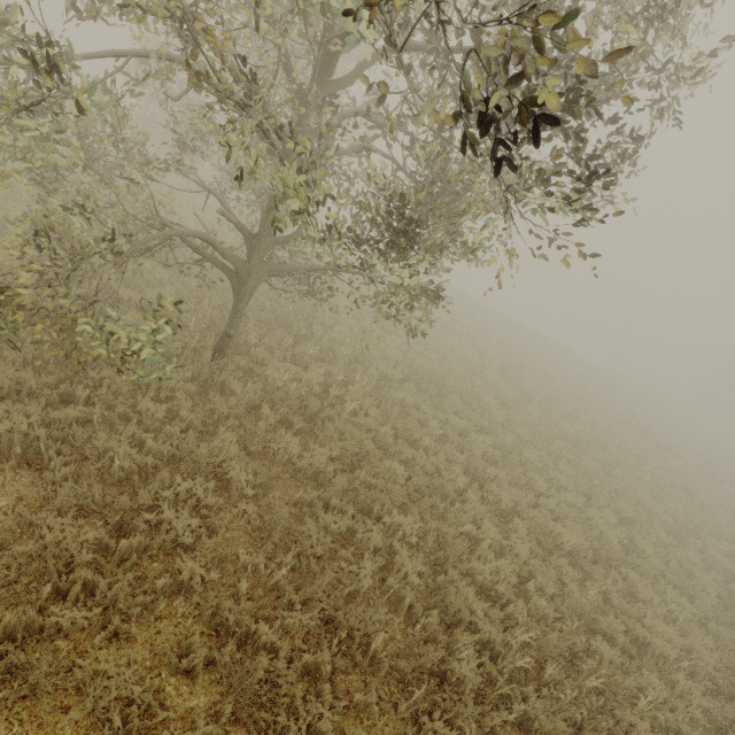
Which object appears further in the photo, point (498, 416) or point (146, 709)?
point (498, 416)

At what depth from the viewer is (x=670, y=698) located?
20.2ft

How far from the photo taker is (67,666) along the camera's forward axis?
328 centimetres

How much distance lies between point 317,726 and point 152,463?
366cm

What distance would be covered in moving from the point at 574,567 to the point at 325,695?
641 cm

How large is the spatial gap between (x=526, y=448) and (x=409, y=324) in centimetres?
684

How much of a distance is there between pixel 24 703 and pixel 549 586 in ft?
23.8

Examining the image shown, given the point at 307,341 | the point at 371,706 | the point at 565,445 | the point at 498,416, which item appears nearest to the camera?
the point at 371,706

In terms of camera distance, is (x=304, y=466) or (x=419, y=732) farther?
(x=304, y=466)

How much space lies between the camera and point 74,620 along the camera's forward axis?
3.34 metres

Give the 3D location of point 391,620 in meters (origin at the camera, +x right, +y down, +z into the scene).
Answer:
(0.33, 3.50, 5.08)

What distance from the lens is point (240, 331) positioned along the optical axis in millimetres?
9078

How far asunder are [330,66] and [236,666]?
23.1 feet

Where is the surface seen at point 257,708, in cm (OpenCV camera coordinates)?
(-110, 340, 367)

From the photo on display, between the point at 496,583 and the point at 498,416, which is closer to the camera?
the point at 496,583

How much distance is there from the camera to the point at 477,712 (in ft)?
13.7

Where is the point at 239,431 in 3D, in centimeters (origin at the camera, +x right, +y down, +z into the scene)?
(-212, 106, 609)

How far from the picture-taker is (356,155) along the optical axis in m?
6.54

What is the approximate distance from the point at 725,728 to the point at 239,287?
11476 mm

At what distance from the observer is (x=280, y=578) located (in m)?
4.63

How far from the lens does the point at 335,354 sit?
32.8 feet

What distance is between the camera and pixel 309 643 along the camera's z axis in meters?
4.36

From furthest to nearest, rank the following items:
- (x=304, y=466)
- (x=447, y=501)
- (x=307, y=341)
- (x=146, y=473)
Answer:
(x=307, y=341) → (x=447, y=501) → (x=304, y=466) → (x=146, y=473)
